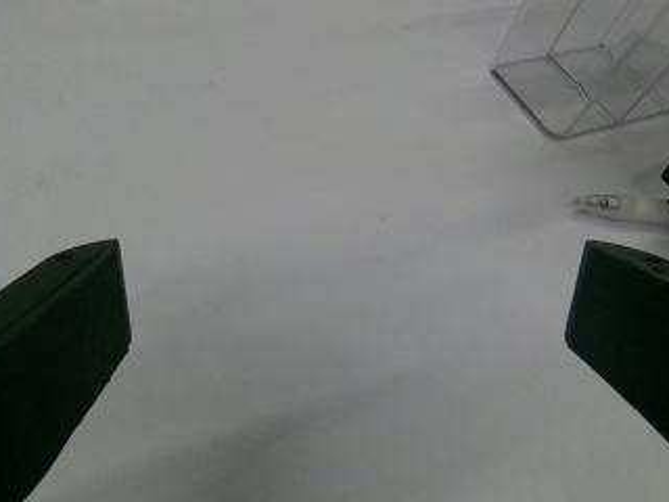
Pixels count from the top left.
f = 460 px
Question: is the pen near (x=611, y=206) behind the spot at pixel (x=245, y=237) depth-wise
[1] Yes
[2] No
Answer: 1

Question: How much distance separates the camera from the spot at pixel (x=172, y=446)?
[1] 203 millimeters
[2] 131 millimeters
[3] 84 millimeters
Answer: 2

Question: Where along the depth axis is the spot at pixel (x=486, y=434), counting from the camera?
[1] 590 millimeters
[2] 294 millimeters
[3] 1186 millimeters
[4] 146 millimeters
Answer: 4

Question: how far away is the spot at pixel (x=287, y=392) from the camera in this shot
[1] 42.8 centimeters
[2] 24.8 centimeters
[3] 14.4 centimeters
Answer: 3

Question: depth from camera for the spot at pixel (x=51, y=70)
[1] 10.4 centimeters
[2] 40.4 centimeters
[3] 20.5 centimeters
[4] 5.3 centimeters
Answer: 3

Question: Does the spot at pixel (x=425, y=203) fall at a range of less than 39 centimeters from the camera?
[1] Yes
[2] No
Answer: 1

